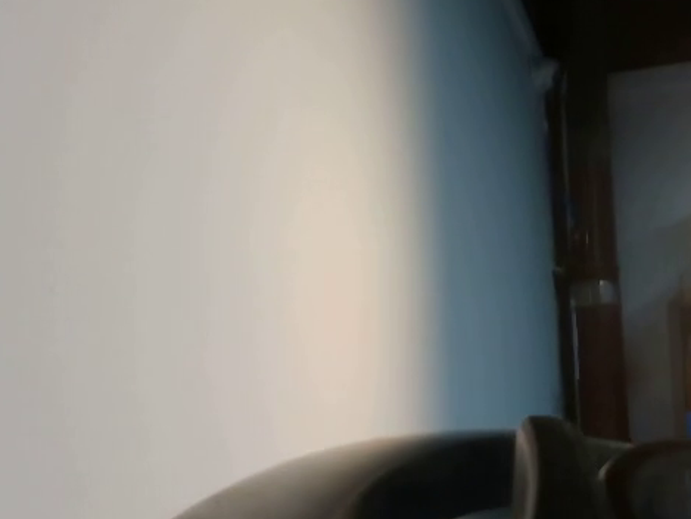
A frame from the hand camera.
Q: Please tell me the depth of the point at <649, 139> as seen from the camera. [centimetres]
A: The point at <649, 139> sits about 189.3 cm away.
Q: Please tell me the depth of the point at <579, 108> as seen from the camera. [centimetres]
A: The point at <579, 108> sits about 186.5 cm away.
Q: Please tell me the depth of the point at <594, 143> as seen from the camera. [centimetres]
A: The point at <594, 143> sits about 182.9 cm away.
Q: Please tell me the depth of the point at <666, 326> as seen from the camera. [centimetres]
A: The point at <666, 326> sits about 175.2 cm away.
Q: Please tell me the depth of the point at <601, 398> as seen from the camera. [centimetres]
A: The point at <601, 398> sits about 167.0 cm away.
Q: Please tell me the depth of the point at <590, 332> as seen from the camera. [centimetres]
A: The point at <590, 332> sits about 171.5 cm away.
